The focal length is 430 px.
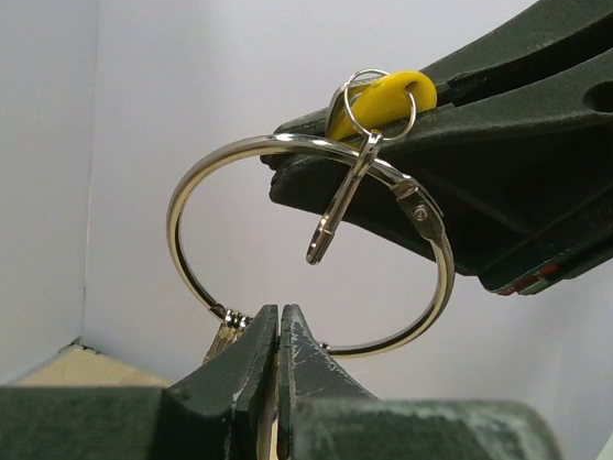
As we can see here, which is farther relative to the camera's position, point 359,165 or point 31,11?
point 31,11

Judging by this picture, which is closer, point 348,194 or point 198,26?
point 348,194

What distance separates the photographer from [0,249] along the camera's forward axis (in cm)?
64.4

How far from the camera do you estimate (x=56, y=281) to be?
768mm

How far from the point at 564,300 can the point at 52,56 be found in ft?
2.776

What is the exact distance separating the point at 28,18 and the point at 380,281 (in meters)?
0.642

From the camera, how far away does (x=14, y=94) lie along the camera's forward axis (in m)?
0.613

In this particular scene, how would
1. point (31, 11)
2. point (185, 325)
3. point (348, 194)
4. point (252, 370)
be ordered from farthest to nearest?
point (185, 325)
point (31, 11)
point (348, 194)
point (252, 370)

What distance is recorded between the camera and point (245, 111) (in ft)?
2.255

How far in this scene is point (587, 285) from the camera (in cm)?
59.4

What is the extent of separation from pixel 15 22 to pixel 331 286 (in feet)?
1.948

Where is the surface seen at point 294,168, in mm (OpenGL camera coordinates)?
(-3, 15, -105)

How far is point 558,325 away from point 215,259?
1.802 ft

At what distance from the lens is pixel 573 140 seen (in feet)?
0.385

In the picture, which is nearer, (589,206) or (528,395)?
(589,206)

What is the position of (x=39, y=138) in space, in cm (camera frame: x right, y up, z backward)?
(-42.0, 14.4, -66.7)

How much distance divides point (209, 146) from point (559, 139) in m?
0.651

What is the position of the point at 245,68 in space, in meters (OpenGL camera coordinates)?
(-0.095, 0.252, -0.676)

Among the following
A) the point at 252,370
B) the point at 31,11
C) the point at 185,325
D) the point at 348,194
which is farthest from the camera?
the point at 185,325

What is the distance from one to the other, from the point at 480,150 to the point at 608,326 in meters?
0.637

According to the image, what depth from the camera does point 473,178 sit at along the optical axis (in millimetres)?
119

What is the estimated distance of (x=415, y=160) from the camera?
0.110m

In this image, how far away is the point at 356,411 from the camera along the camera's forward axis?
33 millimetres
